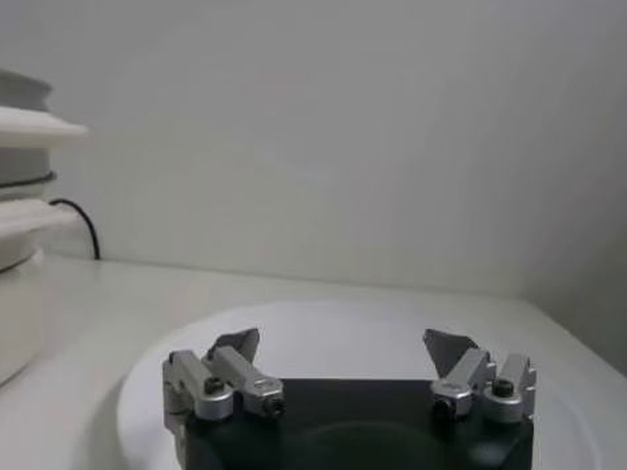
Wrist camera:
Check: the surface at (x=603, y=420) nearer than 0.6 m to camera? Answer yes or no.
Yes.
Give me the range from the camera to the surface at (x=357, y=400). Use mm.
152 mm.
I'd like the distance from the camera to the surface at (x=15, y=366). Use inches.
13.0 in.
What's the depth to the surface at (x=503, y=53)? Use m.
0.571 m.
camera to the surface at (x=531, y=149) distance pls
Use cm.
59.6 cm.
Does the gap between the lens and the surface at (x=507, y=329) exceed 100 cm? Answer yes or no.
No.
